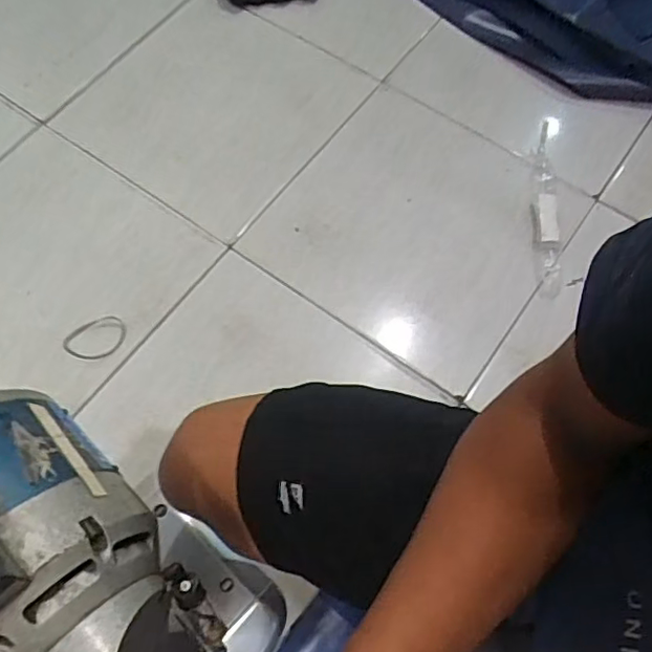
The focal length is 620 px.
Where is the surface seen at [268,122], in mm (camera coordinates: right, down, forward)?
(-95, -340, 1029)

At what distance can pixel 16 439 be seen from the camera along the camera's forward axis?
1.193 ft

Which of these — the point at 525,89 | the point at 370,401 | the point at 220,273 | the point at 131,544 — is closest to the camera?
the point at 131,544

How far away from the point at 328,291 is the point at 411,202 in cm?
21.1

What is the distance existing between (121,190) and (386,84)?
47.7 centimetres

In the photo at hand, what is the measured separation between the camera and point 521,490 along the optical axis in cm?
35.8

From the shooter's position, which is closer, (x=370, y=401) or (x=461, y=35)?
(x=370, y=401)

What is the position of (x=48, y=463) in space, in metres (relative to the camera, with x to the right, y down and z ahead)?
(-0.163, 0.081, 0.363)

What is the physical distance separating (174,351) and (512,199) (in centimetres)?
55.4

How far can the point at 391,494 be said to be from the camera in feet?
1.748

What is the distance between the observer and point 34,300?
85.1 cm

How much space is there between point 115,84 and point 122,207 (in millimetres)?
267

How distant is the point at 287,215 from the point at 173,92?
0.346 meters

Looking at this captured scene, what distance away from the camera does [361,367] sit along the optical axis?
842 mm

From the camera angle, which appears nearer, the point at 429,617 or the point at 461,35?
the point at 429,617

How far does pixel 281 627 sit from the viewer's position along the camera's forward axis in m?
0.722

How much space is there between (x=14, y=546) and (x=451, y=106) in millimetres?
927

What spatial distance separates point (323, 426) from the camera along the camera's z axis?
0.544 metres

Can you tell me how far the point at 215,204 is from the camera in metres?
0.959

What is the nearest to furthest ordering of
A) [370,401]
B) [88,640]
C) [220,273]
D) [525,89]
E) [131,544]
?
[88,640] < [131,544] < [370,401] < [220,273] < [525,89]

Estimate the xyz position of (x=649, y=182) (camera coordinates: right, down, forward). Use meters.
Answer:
(0.507, -0.224, 0.968)

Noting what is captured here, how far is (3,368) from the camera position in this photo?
0.805 metres
